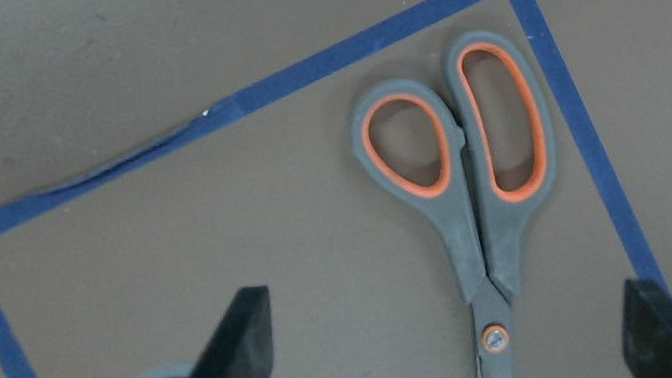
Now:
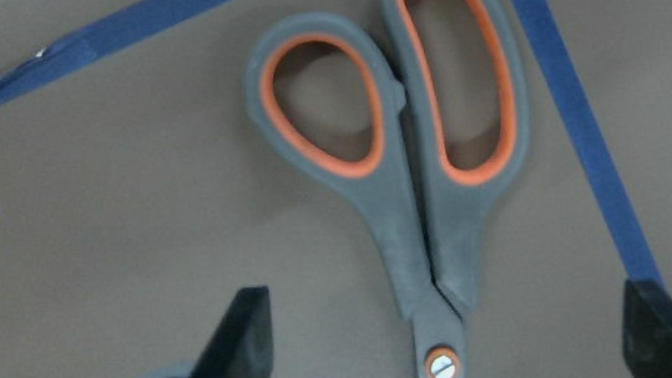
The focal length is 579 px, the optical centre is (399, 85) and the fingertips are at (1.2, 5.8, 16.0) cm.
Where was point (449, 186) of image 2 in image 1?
[498, 203]
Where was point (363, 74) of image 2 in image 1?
[434, 122]
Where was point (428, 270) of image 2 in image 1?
[483, 266]
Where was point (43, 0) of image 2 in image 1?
[206, 75]
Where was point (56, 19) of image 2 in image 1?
[215, 88]
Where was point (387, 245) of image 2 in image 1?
[453, 247]
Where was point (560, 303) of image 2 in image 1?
[583, 292]
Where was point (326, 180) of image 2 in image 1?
[408, 200]
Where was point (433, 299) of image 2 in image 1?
[487, 288]
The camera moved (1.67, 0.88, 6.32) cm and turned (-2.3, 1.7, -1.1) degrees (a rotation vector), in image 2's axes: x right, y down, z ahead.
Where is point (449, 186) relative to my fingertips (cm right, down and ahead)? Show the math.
In image 1: (498, 203)
Lens distortion: small
Without the rotation = (498, 203) rotated by (2.3, -1.7, 1.1) degrees = (478, 180)
Shift in x = 478 - 449 = 29 px
Pixels from centre = 478 - 399 = 79 px
Depth = (focal length * move right - pixels from centre * move ahead) / shift = (579 * 1.67 - 79 * 6.32) / 29 = (966.93 - 499.28) / 29 = 467.65 / 29 = 16.1 cm
Right of the camera = (x - centre x) * depth / focal length = (449 - 399) * 16.1 / 579 = 1.4 cm
Down from the camera = (y - centre y) * depth / focal length = (186 - 85) * 16.1 / 579 = 2.8 cm
From the fingertips = (right, down, depth) - fingertips = (1.4, 2.8, 16.1) - (1.2, 5.8, 16.0) = (0.2, -3.0, 0.1) cm
Is that point where the fingertips would close? no
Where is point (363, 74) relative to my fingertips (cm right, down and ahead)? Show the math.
In image 1: (434, 122)
Lens distortion: small
Without the rotation = (434, 122) rotated by (2.3, -1.7, 1.1) degrees = (416, 99)
Shift in x = 416 - 363 = 53 px
Pixels from centre = 416 - 399 = 17 px
Depth = (focal length * move right - pixels from centre * move ahead) / shift = (579 * 1.67 - 17 * 6.32) / 53 = (966.93 - 107.44) / 53 = 859.49 / 53 = 16.2 cm
Right of the camera = (x - centre x) * depth / focal length = (363 - 399) * 16.2 / 579 = -1.0 cm
Down from the camera = (y - centre y) * depth / focal length = (74 - 85) * 16.2 / 579 = -0.3 cm
From the fingertips = (right, down, depth) - fingertips = (-1.0, -0.3, 16.2) - (1.2, 5.8, 16.0) = (-2.2, -6.1, 0.2) cm
Is that point where the fingertips would close? no
